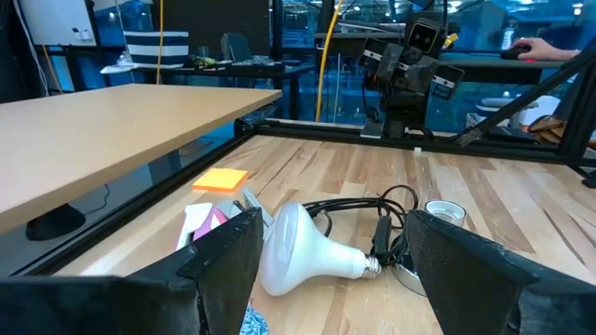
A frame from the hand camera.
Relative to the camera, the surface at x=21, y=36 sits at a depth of 2.56 metres.
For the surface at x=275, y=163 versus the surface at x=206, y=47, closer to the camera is the surface at x=275, y=163.
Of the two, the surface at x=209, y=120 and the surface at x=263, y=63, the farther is the surface at x=263, y=63.
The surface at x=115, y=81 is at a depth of 2.42 metres.
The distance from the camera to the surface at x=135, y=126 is 0.56 metres.
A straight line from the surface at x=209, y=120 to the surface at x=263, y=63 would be 1.55 metres long.
